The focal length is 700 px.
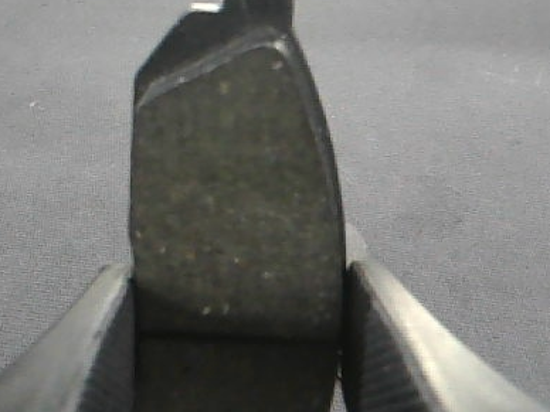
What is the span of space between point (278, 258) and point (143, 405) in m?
0.040

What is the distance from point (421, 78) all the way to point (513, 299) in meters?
0.230

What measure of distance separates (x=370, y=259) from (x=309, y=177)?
1.9 cm

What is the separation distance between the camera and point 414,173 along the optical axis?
502 mm

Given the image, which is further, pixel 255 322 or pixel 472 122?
pixel 472 122

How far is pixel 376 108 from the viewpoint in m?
0.558

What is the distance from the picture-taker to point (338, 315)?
0.138 meters

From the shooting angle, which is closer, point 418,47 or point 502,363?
point 502,363

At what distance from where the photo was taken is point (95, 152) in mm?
515

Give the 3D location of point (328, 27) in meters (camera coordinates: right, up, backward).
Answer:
(0.050, 0.168, -0.651)

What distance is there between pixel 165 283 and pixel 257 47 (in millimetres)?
48

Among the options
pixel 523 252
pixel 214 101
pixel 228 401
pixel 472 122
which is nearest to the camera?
pixel 214 101

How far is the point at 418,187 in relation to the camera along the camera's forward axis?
0.491 m

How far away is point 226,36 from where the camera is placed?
0.381ft

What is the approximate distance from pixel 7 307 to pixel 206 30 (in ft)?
1.124

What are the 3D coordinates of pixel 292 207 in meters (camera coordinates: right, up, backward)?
(0.003, 0.000, -0.130)

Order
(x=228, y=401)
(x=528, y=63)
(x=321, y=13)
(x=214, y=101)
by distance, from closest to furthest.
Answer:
(x=214, y=101) → (x=228, y=401) → (x=528, y=63) → (x=321, y=13)

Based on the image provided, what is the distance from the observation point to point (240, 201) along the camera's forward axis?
12.9 cm

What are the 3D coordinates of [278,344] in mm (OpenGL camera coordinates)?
(1, -27, -140)

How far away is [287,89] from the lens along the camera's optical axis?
122 millimetres

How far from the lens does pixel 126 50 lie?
62.0 centimetres

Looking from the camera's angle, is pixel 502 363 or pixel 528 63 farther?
pixel 528 63

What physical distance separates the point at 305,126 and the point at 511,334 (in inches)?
12.58
